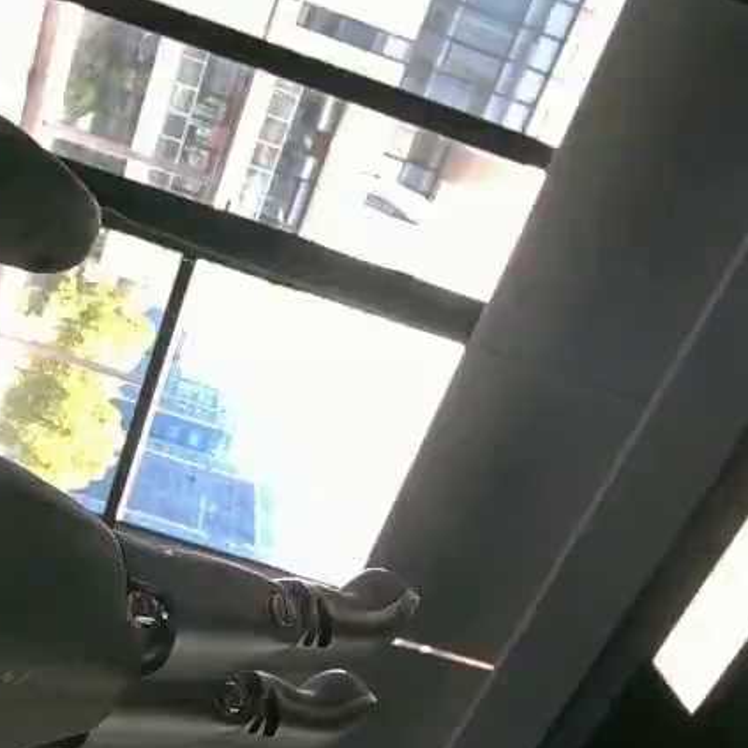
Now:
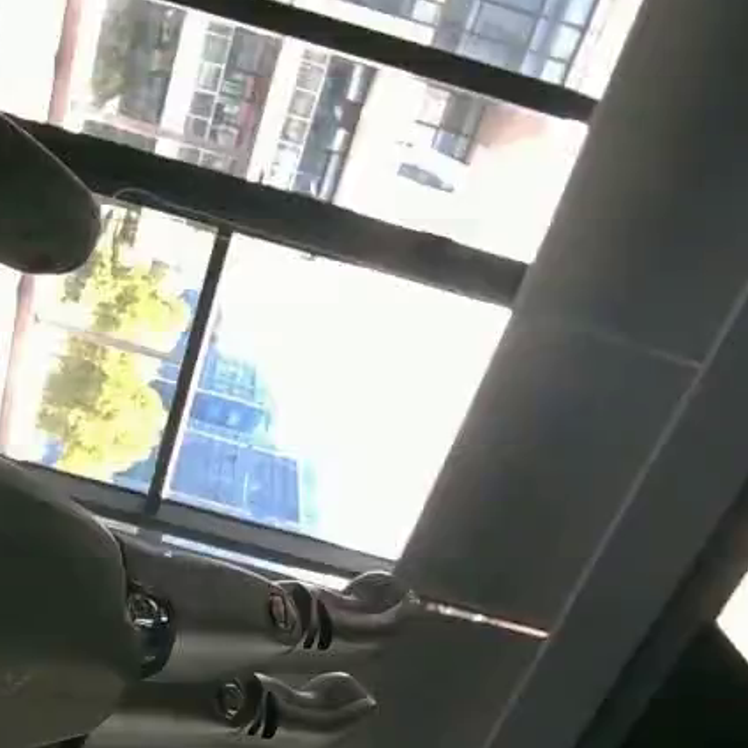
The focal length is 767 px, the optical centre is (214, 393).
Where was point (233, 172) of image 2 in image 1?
[201, 197]
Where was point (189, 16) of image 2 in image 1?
[164, 40]
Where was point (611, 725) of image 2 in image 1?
out of view
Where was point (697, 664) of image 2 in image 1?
[638, 696]
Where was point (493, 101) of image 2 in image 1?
[458, 139]
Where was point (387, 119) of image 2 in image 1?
[355, 149]
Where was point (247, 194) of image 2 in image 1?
[214, 221]
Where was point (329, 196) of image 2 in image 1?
[295, 224]
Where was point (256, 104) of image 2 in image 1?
[228, 129]
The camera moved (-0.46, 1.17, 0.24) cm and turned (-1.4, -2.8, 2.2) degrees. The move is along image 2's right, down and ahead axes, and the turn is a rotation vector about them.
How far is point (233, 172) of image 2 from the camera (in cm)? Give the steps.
Match in image 1: (201, 197)
Lens distortion: small
Without the rotation = (201, 197) rotated by (1.4, 2.8, -2.2) degrees = (231, 177)
Shift in y = 177 - 172 = 5 px, too small to triangulate
Estimated depth ≈ 273.1 cm
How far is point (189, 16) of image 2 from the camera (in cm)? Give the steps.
Match in image 1: (164, 40)
Lens distortion: small
Without the rotation = (164, 40) rotated by (1.4, 2.8, -2.2) degrees = (187, 19)
Shift in y = 19 - 16 = 3 px, too small to triangulate
Estimated depth ≈ 255.7 cm
